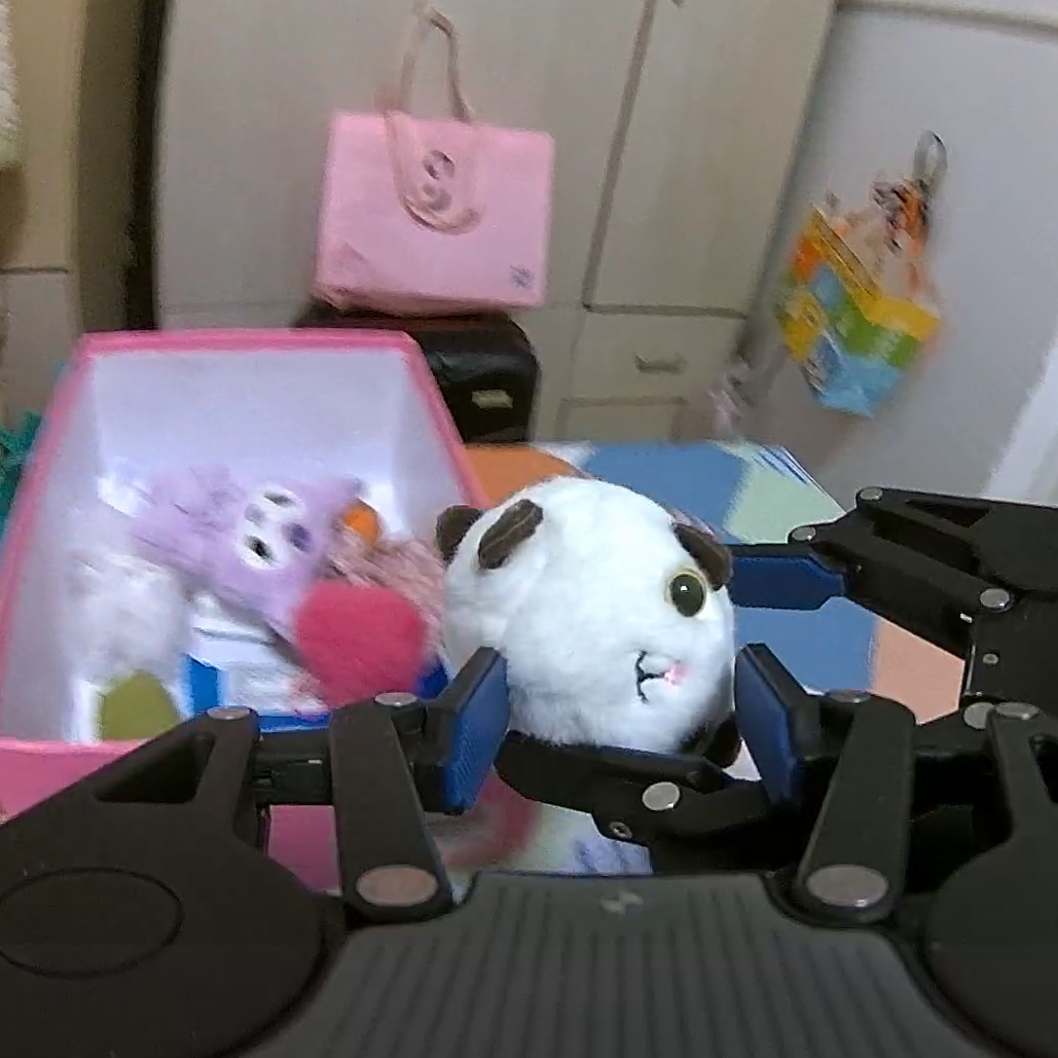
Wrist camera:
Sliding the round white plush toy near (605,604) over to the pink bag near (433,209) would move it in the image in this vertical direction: up.
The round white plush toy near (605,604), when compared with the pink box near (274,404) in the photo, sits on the right.
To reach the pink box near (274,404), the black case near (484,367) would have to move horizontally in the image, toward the left.
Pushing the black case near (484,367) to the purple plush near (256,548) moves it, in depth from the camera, closer
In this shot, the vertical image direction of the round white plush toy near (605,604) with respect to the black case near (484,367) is down.
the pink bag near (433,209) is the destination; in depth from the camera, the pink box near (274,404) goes farther
